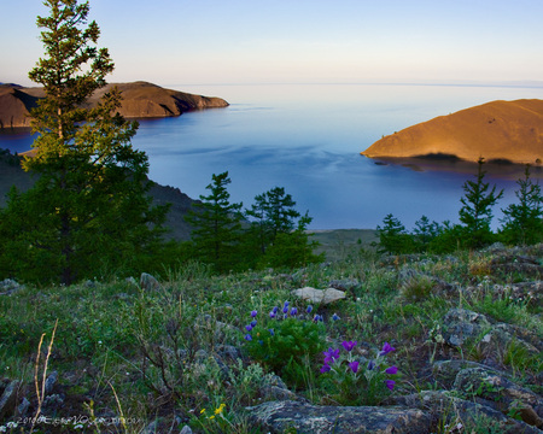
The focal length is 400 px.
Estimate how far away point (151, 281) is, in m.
6.363
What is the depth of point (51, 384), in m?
2.486
